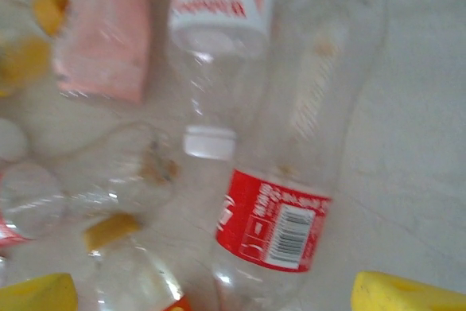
jaw tips to the red-labelled bottle at (275, 225) forward along the gripper's axis = 6.8 centimetres
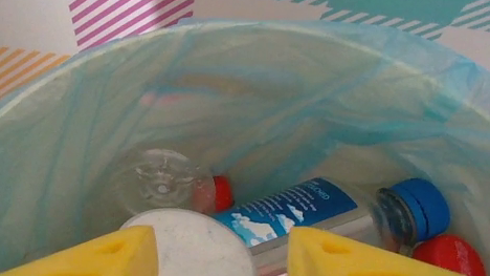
jaw tips to the bin at (308, 40) forward along the gripper's axis = 11.3 centimetres
